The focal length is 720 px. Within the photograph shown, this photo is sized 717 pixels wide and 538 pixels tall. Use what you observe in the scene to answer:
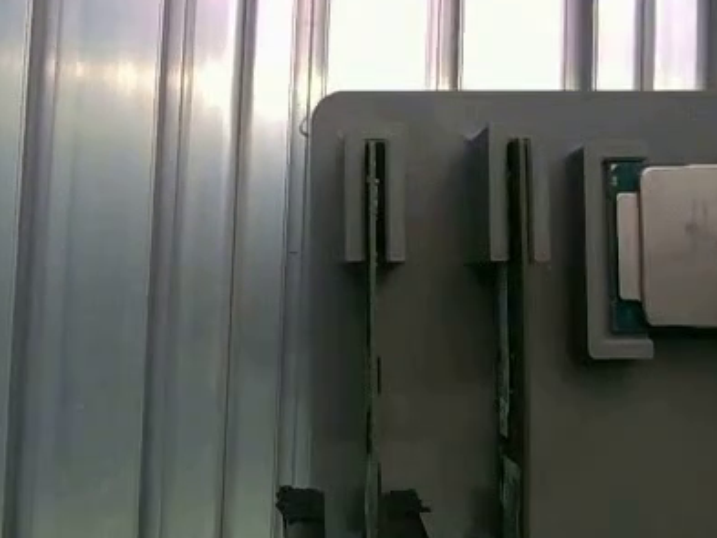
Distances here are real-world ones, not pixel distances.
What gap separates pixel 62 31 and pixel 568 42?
0.498 feet

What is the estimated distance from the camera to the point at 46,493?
0.672 ft

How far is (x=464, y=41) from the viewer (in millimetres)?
213

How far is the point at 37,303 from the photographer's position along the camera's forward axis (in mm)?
205

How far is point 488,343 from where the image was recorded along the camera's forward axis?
0.20 metres

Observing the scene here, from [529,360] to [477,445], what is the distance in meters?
0.03

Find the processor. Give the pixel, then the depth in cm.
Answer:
[716, 248], 19.4 cm

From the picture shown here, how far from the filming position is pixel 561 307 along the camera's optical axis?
205mm

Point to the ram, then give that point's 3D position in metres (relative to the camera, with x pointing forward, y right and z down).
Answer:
(373, 349), at (0.196, 0.004, 0.022)

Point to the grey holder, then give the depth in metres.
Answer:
(446,385), 0.204 metres

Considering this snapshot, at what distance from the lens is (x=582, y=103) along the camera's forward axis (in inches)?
8.19

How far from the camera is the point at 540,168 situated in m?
0.18

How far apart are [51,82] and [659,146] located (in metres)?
0.18

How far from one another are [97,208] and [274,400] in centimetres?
7.7

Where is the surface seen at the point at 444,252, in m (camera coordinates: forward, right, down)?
(0.205, 0.024, -0.005)

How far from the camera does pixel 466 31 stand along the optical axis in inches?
8.39

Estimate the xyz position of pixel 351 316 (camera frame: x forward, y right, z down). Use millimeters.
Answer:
(205, -2, 13)
